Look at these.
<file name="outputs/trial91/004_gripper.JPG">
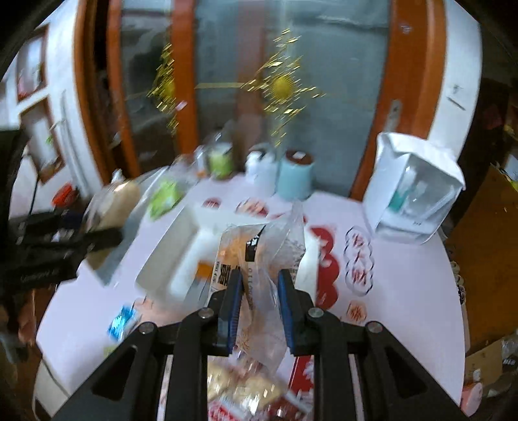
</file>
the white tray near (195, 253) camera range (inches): 17.6
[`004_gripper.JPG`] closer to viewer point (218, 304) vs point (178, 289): point (218, 304)
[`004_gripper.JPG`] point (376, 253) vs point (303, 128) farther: point (303, 128)
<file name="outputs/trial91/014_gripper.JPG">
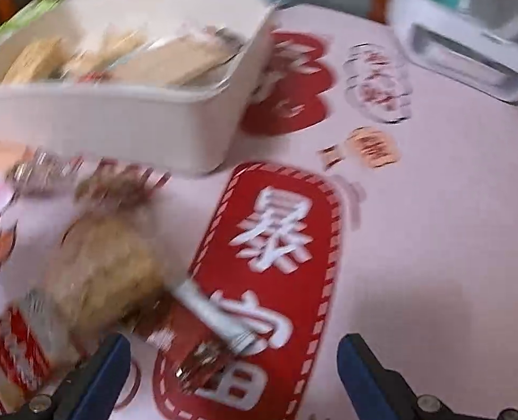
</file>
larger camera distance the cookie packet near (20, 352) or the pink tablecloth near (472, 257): pink tablecloth
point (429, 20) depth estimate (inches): 13.9
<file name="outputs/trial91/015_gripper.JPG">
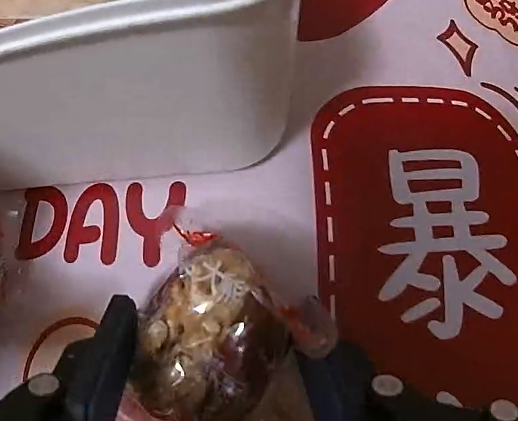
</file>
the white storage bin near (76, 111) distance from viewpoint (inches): 3.8
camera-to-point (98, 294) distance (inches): 5.3
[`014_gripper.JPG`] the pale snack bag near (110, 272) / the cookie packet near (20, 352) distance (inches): 3.3
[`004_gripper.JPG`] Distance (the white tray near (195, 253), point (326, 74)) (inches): 23.7
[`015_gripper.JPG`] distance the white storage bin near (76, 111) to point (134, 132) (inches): 0.7
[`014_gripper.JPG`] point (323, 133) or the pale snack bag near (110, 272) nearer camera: pale snack bag near (110, 272)
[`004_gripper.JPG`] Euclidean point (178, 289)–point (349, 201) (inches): 22.7
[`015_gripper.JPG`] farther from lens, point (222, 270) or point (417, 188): point (417, 188)
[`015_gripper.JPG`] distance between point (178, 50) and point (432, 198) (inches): 4.1
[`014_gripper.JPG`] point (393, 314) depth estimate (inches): 7.9
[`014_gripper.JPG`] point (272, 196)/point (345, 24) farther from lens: point (345, 24)
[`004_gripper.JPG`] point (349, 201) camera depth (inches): 24.6
